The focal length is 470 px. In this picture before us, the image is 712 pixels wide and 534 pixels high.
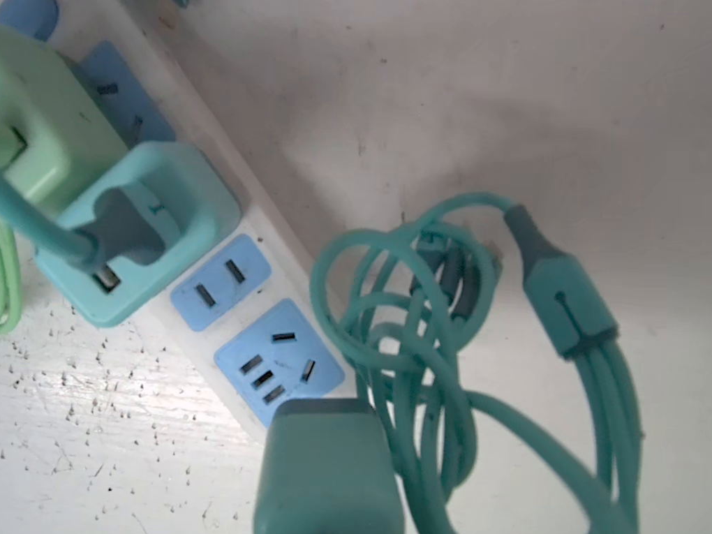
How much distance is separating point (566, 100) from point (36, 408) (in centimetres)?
23.6

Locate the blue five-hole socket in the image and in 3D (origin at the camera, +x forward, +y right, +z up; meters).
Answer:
[278,363], at (0.157, -0.027, -0.031)

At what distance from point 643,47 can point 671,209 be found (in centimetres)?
5.5

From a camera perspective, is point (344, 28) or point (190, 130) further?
point (344, 28)

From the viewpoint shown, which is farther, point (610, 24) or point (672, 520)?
point (672, 520)

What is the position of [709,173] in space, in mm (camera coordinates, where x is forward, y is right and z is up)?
(183, 128, 31)

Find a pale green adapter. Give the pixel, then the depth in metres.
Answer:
(9,115), 0.101 metres

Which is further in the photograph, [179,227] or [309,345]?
[309,345]

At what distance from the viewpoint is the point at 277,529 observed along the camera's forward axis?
70 mm

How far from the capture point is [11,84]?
0.101 meters

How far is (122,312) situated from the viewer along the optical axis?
108 mm

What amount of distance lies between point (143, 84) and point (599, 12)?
153mm

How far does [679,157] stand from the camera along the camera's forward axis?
182 millimetres

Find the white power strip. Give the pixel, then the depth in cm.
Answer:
(284, 239), 15.4 cm

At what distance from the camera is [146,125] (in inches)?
5.73

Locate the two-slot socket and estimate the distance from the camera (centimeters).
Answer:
(220, 283), 15.3 centimeters

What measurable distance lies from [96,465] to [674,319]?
24.3 cm

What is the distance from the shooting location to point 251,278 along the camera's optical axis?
153 mm

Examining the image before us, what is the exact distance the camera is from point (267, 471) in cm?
7.9

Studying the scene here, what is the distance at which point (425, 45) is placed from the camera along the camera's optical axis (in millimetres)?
174

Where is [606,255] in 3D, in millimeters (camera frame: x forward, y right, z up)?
(186, 94, 3)

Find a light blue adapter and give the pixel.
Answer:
[140, 232]
